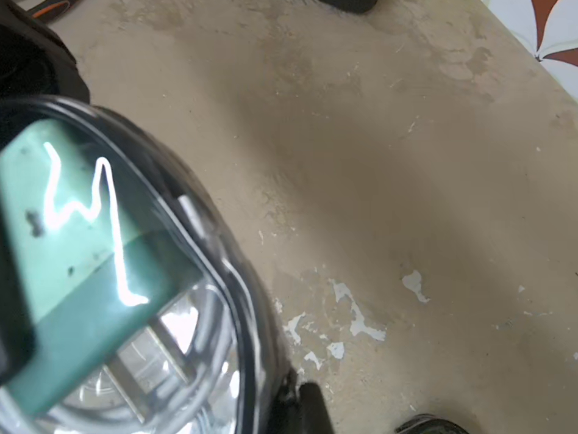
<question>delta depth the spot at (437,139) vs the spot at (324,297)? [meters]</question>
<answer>The spot at (437,139) is farther by 0.072 m.</answer>
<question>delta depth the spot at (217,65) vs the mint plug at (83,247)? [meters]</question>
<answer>The spot at (217,65) is farther by 0.385 m.</answer>
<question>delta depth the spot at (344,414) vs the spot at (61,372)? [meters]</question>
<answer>The spot at (344,414) is farther by 0.282 m.</answer>
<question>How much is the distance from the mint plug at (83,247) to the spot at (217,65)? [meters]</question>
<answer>approx 0.424 m</answer>
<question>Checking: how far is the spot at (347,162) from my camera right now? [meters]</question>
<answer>Close to 0.444 m.</answer>
